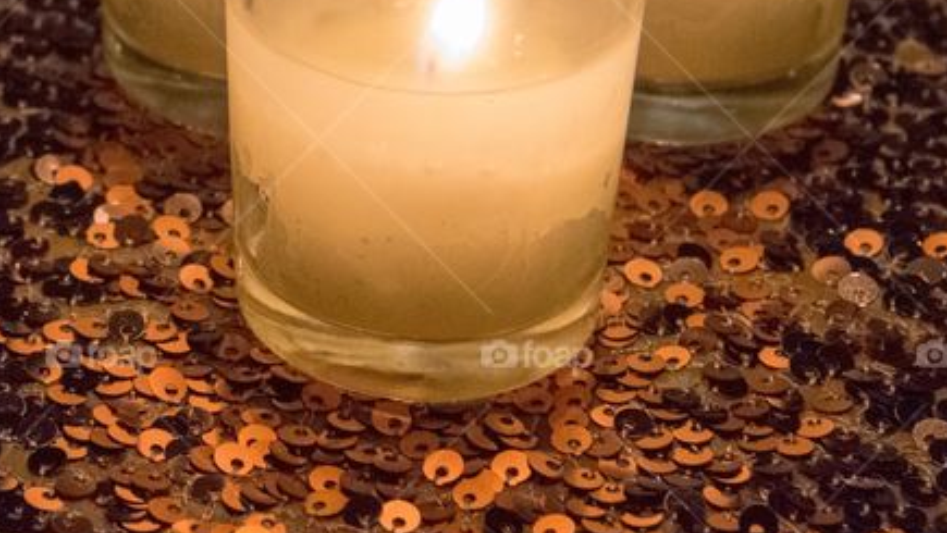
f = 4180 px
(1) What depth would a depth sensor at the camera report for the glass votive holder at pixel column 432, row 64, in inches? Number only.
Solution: 20.1
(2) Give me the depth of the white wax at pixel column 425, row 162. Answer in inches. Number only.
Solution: 20.2
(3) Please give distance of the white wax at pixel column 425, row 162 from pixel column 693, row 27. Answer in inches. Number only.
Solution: 2.8
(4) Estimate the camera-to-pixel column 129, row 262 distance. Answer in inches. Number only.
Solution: 21.9
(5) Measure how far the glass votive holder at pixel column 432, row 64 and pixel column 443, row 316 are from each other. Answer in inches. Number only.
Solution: 1.4
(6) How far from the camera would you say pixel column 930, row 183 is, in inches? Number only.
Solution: 22.4
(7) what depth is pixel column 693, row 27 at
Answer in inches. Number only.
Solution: 22.3
